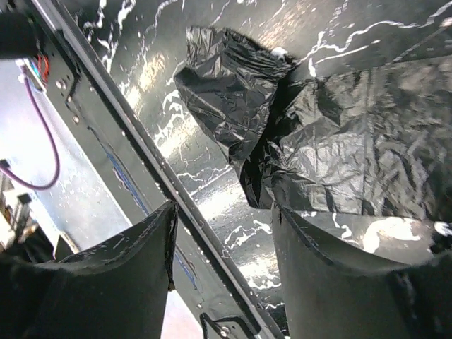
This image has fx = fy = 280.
whats the distance gripper tips -> the bag seen at (233, 92)
Reply in plain English.
The bag seen at (233, 92) sits 12.8 cm from the gripper's fingertips.

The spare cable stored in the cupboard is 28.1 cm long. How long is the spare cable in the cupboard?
28.1 cm

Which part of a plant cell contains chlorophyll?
The chloroplast

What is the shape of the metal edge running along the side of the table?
Long and straight

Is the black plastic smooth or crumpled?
Crumpled

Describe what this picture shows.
A gripper with two black fingers is above a dark, marble-patterned surface with a crumpled black plastic sheet or bag on it, and cables run along the side.

